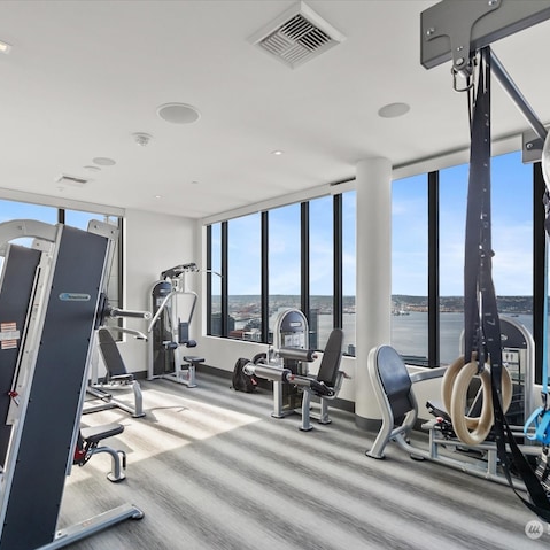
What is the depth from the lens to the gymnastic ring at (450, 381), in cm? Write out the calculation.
Edges: (441, 384), (512, 384)
Real size parallel to the image plane ≈ 18.2 cm
Size in pixels = 512 - 441 = 71 px
Focal length ≈ 400 px
Distance from the camera = focal length × real size / size in pixels = 400 × 18.2 / 71 = 102.5 cm
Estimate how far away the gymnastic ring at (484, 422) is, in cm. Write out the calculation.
Edges: (476, 361), (476, 445)
Real size parallel to the image plane ≈ 20.6 cm
Size in pixels = 445 - 361 = 84 px
Distance from the camera = focal length × real size / size in pixels = 400 × 20.6 / 84 = 98.1 cm
